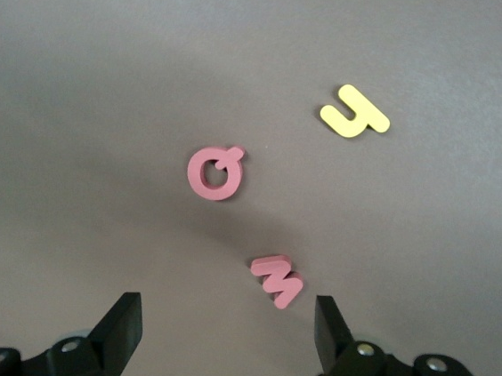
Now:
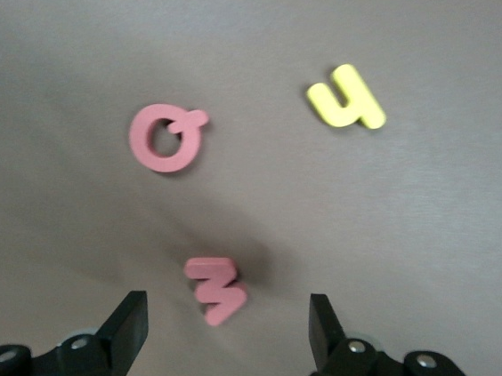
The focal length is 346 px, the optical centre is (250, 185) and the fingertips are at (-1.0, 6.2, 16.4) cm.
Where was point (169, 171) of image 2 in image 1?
[223, 198]
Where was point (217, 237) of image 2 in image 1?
[271, 241]
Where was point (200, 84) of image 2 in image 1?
[232, 124]
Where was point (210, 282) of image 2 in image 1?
[272, 276]
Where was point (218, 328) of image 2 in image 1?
[286, 310]
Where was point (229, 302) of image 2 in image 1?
[290, 289]
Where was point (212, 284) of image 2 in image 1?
[274, 277]
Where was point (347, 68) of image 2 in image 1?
[349, 87]
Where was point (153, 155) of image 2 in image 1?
[208, 188]
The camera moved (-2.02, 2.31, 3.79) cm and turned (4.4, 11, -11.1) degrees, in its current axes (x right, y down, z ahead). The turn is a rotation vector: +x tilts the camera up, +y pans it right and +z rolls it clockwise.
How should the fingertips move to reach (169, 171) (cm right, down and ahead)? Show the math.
Match in image 1: (223, 198)
Lens distortion: small
Without the rotation = (223, 198) rotated by (-4.4, -11, 11.1) degrees = (150, 213)
Disparity in y = 213 - 171 = 42 px
Pixels from centre = 213 - 185 = 28 px
Depth = (focal length * move down - pixels from centre * move ahead) / disparity = (346 * 2.31 - 28 * 3.79) / 42 = (799.26 - 106.12) / 42 = 693.14 / 42 = 16.5 cm
Right of the camera = (x - centre x) * depth / focal length = (169 - 250) * 16.5 / 346 = -3.9 cm
Down from the camera = (y - centre y) * depth / focal length = (171 - 185) * 16.5 / 346 = -0.7 cm
Offset = (right, down, depth) - fingertips = (-3.9, -0.7, 16.5) - (-1.0, 6.2, 16.4) = (-2.9, -6.9, 0.1) cm
Between the fingers? no
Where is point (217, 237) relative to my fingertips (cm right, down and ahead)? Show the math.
Match in image 1: (271, 241)
Lens distortion: small
Without the rotation = (271, 241) rotated by (-4.4, -11, 11.1) degrees = (190, 266)
Disparity in y = 266 - 237 = 29 px
Pixels from centre = 266 - 185 = 81 px
Depth = (focal length * move down - pixels from centre * move ahead) / disparity = (346 * 2.31 - 81 * 3.79) / 29 = (799.26 - 306.99) / 29 = 492.27 / 29 = 17.0 cm
Right of the camera = (x - centre x) * depth / focal length = (217 - 250) * 17.0 / 346 = -1.6 cm
Down from the camera = (y - centre y) * depth / focal length = (237 - 185) * 17.0 / 346 = 2.6 cm
Offset = (right, down, depth) - fingertips = (-1.6, 2.6, 17.0) - (-1.0, 6.2, 16.4) = (-0.6, -3.6, 0.6) cm
Between the fingers? no
